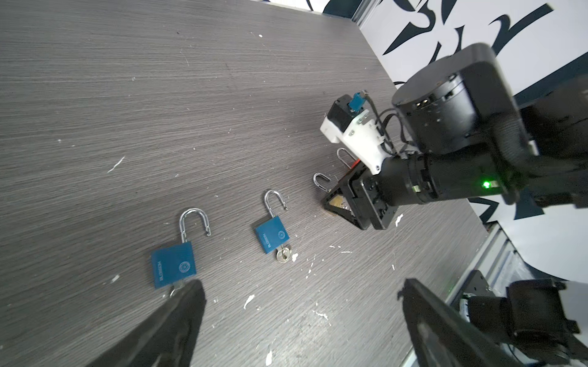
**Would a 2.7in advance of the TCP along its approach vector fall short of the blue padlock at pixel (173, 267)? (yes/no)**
Yes

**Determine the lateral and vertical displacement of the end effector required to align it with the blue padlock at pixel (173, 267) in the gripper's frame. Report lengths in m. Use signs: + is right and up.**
[-0.132, -0.088]

